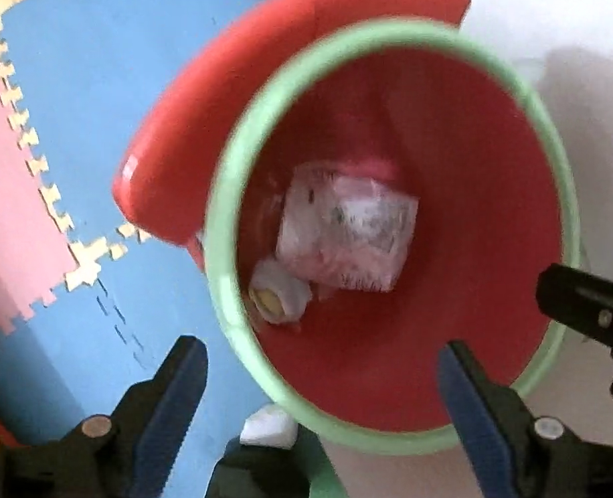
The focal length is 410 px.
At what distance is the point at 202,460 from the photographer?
0.712 metres

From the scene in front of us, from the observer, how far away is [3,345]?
2.014ft

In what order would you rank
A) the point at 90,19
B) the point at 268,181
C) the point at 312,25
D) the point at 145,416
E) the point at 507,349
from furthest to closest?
the point at 90,19
the point at 268,181
the point at 507,349
the point at 312,25
the point at 145,416

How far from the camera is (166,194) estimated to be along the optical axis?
22.9cm

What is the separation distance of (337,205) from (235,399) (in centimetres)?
46.1

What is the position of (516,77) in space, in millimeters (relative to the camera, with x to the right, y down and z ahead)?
(138, -113, 229)

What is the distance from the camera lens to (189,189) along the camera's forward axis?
241mm

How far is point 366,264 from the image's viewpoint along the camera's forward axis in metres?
0.443

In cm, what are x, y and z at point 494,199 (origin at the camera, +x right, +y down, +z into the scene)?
(16.7, -4.3, 33.6)

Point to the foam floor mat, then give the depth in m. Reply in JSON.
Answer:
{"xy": [102, 62], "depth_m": 0.623}

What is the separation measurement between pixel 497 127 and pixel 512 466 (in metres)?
0.273

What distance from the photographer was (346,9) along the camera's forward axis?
216 mm

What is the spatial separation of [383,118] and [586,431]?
0.363 metres

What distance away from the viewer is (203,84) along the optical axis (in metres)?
0.202

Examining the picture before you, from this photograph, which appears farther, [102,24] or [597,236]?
[102,24]

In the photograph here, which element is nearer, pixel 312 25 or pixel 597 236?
pixel 312 25

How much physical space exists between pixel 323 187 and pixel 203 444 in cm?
56.5

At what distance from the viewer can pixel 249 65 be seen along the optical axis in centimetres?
20.8
